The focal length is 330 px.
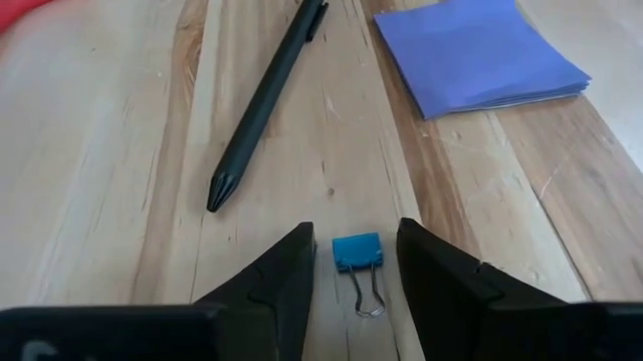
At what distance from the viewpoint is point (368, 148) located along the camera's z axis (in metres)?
0.14

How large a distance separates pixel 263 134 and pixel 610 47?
17.6 centimetres

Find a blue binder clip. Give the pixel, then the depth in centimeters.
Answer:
(358, 250), 11.6 centimeters

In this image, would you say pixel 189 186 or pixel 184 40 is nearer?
pixel 189 186

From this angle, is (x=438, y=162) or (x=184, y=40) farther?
(x=184, y=40)

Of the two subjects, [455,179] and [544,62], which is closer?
[455,179]

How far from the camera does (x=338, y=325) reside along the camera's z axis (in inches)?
4.25

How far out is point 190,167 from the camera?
14.7 centimetres

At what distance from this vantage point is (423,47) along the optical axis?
0.552ft

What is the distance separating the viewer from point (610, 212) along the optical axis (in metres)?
0.12

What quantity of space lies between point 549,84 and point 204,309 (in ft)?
0.56

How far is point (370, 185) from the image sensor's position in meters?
0.14

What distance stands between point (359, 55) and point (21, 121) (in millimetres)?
179

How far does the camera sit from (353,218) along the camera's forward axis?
0.13 m

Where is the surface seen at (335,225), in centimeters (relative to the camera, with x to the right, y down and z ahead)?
(0.3, 1.7, 12.7)

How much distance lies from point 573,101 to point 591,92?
0.01 m

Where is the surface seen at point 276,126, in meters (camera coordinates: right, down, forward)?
(-0.024, -0.026, 0.153)

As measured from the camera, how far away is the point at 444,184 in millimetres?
132
